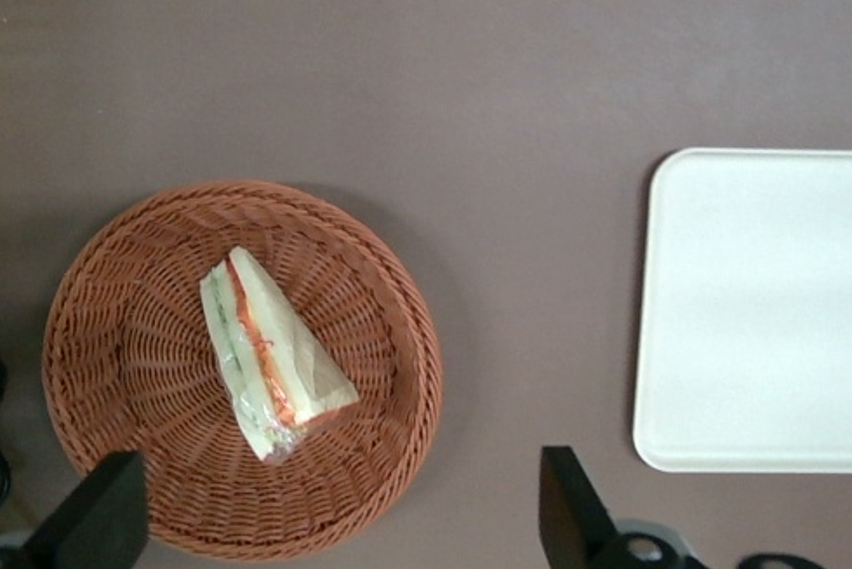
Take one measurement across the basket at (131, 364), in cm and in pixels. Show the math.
True size ≈ 28.8 cm
Edges: (94, 239), (395, 497)
Apparent size = √((395 - 94)² + (497 - 239)²) = 396 px
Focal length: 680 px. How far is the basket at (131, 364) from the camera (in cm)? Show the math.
Depth = focal length × true size / apparent size = 680 × 28.8 / 396 = 49.5 cm
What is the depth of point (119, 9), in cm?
50.2
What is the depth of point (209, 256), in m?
0.516
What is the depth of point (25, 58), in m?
0.507
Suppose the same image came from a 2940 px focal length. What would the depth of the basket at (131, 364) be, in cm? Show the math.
Depth = focal length × true size / apparent size = 2940 × 28.8 / 396 = 213.8 cm
